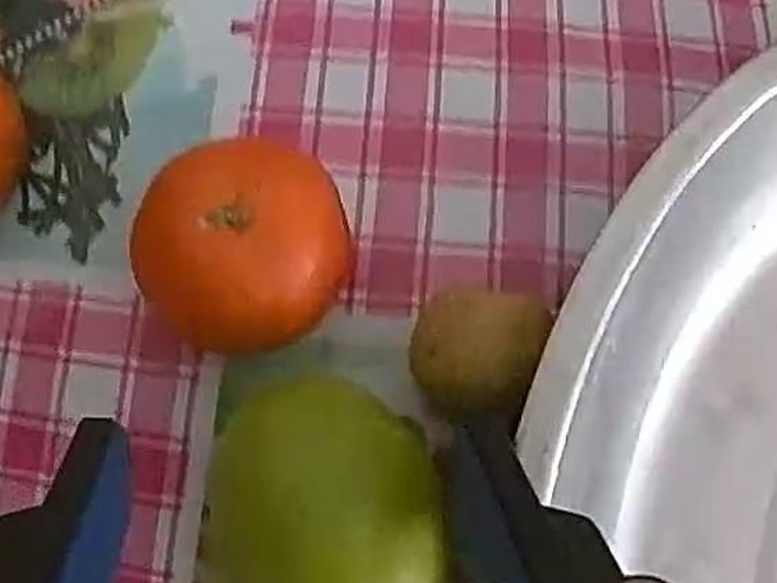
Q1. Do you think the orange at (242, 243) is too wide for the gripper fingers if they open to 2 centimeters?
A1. Yes.

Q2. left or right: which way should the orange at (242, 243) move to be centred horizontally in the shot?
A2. Right.

